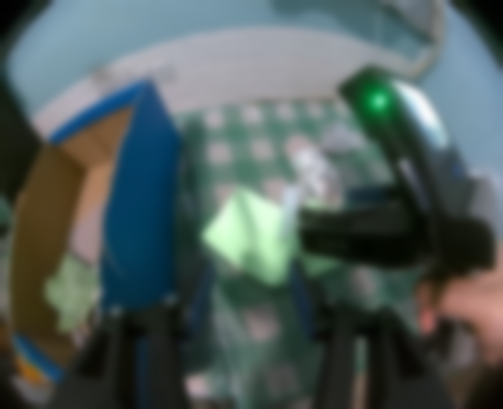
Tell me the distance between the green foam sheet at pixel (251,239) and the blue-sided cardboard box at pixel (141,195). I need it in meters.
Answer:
0.114 m
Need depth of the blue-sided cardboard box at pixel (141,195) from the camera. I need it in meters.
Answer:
0.135 m
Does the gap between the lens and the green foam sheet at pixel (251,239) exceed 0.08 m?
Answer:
Yes
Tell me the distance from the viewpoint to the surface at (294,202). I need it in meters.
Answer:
0.217 m
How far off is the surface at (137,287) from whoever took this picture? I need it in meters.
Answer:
0.107 m
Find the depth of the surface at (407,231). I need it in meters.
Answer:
0.060 m
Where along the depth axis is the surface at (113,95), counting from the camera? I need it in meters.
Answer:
0.153 m
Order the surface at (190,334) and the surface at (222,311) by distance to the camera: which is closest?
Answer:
The surface at (190,334)
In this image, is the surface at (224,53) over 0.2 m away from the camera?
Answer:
Yes
